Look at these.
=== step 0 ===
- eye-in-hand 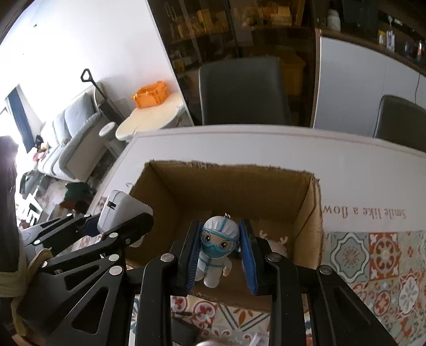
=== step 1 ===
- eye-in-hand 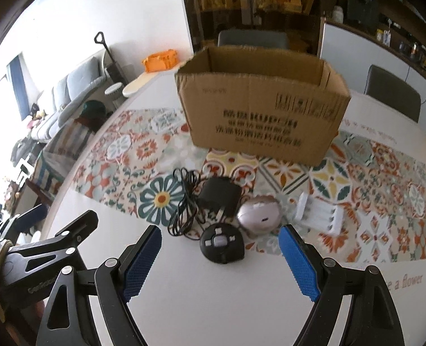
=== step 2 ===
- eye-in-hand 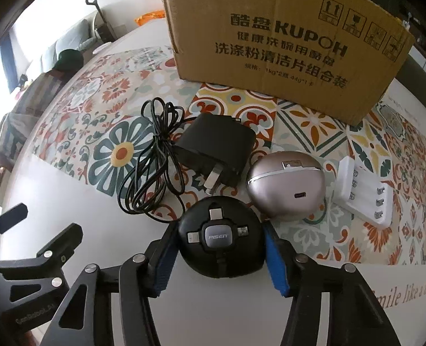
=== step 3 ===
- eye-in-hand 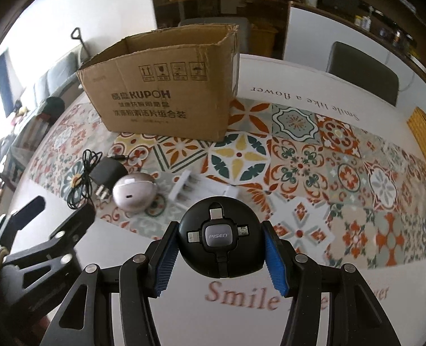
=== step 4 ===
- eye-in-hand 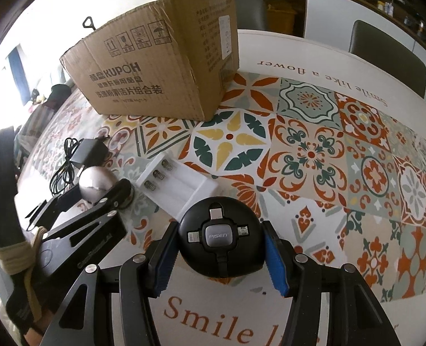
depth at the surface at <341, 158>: 154 mm
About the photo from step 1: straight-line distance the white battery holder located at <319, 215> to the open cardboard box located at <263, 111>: 165 mm
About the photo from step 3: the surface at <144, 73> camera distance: 173 mm
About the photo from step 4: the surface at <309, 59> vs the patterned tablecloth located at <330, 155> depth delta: 109 mm
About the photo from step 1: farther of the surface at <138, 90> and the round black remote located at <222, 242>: The surface at <138, 90>
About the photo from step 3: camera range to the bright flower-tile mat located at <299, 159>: 236 mm
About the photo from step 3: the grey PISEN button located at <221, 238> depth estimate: 94 mm
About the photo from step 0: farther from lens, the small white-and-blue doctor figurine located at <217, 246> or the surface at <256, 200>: The surface at <256, 200>
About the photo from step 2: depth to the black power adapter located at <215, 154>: 118 mm
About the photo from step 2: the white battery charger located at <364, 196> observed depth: 111 mm
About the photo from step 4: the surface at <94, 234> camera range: 83 mm
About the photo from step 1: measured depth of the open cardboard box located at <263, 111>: 214 mm
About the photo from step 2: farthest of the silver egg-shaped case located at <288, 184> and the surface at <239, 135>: The surface at <239, 135>
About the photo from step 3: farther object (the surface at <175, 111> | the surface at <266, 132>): The surface at <266, 132>
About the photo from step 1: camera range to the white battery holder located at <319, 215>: 207 mm
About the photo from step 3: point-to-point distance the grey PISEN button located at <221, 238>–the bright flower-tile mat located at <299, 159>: 197 mm
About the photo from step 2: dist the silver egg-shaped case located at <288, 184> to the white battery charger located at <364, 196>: 89 mm
